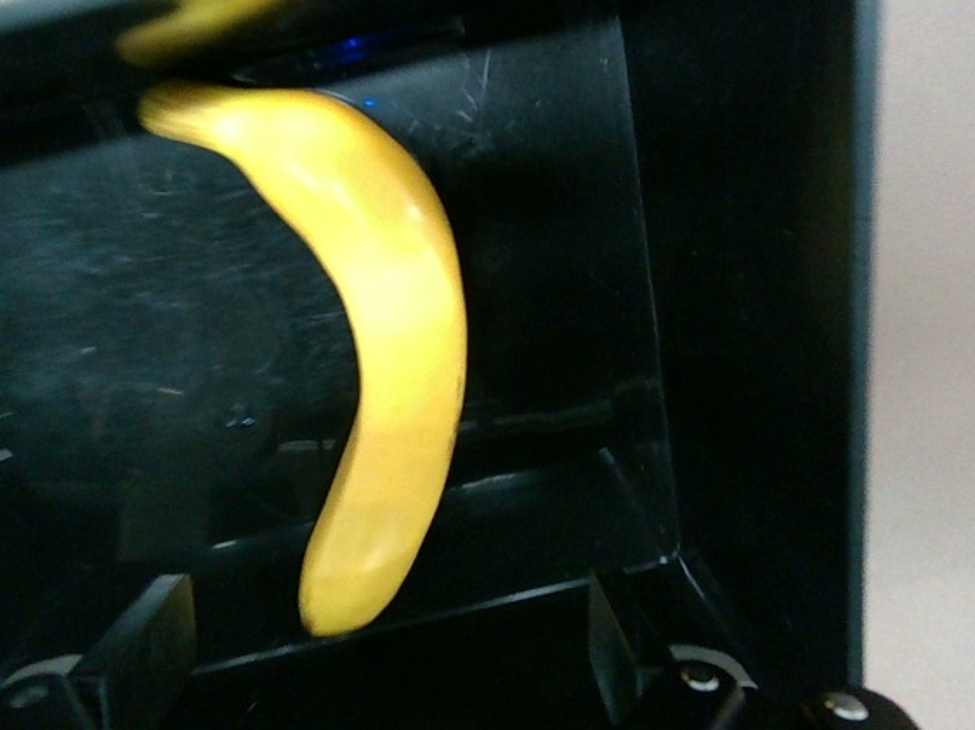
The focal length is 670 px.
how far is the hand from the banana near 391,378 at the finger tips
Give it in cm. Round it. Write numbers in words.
six centimetres
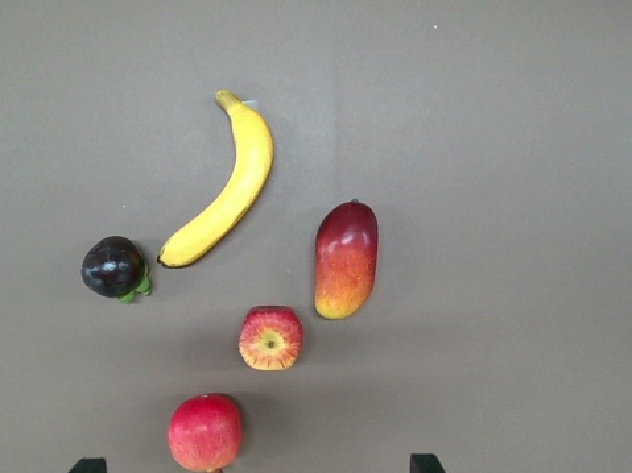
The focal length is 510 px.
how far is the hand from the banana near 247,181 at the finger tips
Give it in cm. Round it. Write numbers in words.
thirty-eight centimetres
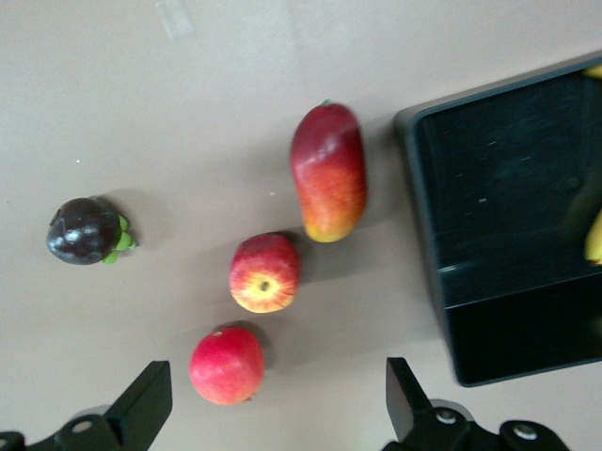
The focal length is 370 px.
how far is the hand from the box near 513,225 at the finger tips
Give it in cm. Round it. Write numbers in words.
thirty centimetres
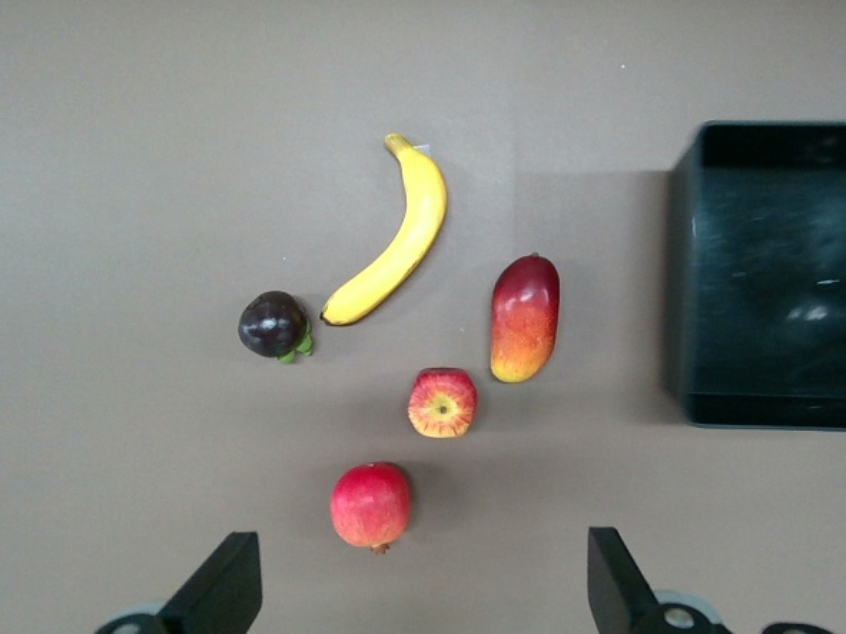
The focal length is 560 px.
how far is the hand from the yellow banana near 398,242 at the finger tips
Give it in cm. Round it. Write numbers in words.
thirty-eight centimetres
